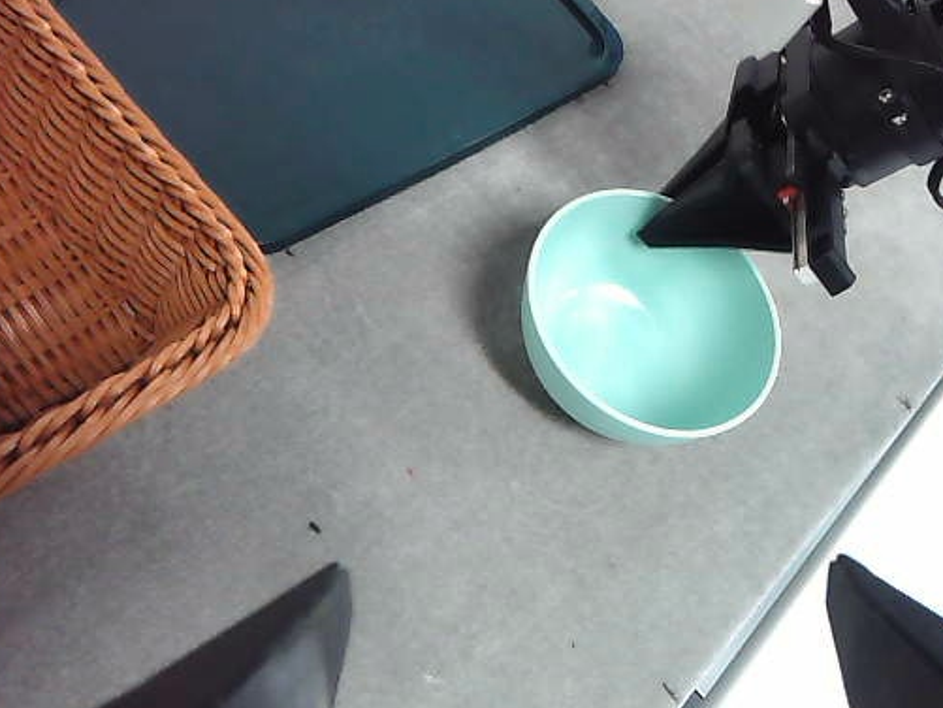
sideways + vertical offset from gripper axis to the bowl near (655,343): right: 3.1 cm and down: 6.1 cm
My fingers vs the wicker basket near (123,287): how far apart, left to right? left: 17.8 cm
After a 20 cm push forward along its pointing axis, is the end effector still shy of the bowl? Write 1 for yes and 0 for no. 1
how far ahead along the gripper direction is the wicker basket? 21.2 cm
